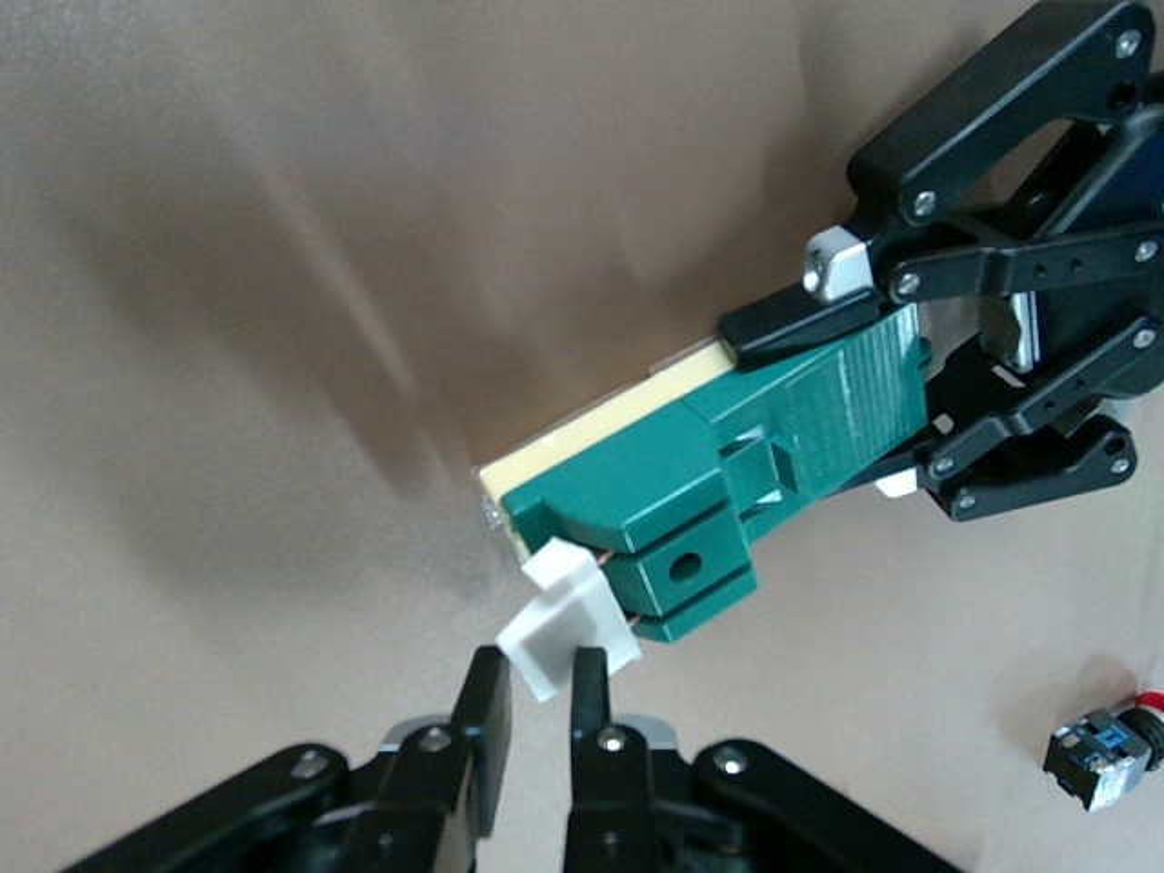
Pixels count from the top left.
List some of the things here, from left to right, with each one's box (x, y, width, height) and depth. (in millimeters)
- white plastic connector: [497, 538, 145, 164], 155 mm
- blue black electronic component: [1044, 693, 120, 118], 377 mm

